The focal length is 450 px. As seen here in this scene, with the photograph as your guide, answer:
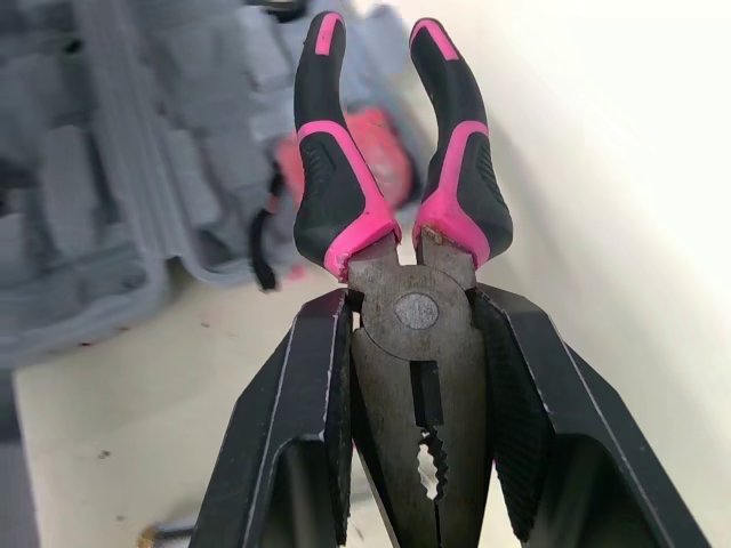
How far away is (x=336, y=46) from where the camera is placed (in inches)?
4.74

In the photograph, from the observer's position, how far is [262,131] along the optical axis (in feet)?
0.75

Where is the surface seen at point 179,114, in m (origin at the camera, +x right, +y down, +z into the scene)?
(-0.091, -0.077, 0.218)

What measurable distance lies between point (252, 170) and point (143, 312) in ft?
0.27

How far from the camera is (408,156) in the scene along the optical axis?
21.6 cm

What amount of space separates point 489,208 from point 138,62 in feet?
0.69

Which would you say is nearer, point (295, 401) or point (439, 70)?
point (295, 401)

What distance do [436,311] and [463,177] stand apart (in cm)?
3.2

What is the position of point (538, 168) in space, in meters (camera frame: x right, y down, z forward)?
(0.097, -0.058, 0.250)

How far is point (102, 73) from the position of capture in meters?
0.22

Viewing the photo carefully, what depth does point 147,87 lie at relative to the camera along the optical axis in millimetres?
219

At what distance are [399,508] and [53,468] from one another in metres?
0.17

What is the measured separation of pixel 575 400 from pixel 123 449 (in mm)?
177

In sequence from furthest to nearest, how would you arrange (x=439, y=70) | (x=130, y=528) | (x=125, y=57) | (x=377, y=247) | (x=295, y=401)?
(x=125, y=57)
(x=130, y=528)
(x=439, y=70)
(x=377, y=247)
(x=295, y=401)

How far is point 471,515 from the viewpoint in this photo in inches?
2.87

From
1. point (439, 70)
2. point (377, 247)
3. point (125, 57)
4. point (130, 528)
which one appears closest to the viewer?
point (377, 247)

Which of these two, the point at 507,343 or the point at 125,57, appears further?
the point at 125,57

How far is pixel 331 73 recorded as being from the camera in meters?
0.11

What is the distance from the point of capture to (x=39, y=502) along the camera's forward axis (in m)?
0.17

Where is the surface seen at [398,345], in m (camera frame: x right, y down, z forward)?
(0.006, 0.013, 0.080)

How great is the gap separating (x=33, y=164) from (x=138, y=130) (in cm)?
5.1

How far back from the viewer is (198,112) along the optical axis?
0.22 m

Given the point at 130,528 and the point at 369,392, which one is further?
the point at 130,528
